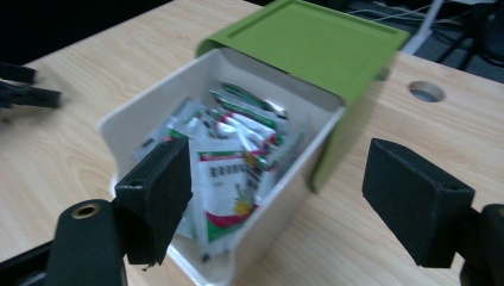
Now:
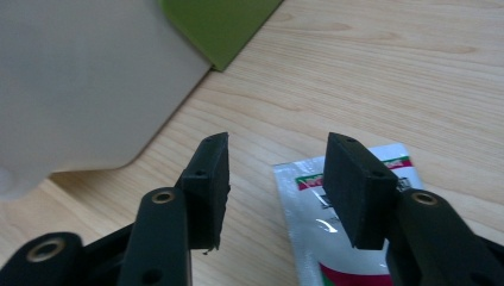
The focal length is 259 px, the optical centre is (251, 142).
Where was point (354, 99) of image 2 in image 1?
hidden
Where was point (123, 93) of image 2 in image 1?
[276, 225]
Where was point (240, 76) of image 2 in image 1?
[330, 202]
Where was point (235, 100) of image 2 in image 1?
[328, 223]
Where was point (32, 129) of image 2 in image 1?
[246, 259]
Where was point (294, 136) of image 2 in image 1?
[371, 264]
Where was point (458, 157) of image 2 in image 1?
out of view
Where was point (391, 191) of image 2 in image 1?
on the gripper
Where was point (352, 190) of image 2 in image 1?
on the gripper
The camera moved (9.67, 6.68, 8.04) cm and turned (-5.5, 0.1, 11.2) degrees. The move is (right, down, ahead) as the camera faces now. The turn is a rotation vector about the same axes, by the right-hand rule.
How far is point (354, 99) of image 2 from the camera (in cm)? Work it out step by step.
In image 1: hidden, so can't triangulate
Depth ≈ 16.4 cm
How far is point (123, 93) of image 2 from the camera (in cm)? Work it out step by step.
In image 1: (276, 225)
Lens distortion: small
Corrected for the turn = (276, 225) rotated by (5.5, -0.1, -11.2) degrees = (288, 192)
Shift in x = 288 - 123 = 165 px
Pixels from centre = 288 - 251 = 37 px
Depth = (focal length · move right - pixels from centre · move ahead) / shift = (259 · 9.67 - 37 · 8.04) / 165 = (2504.53 - 297.48) / 165 = 2207.05 / 165 = 13.4 cm
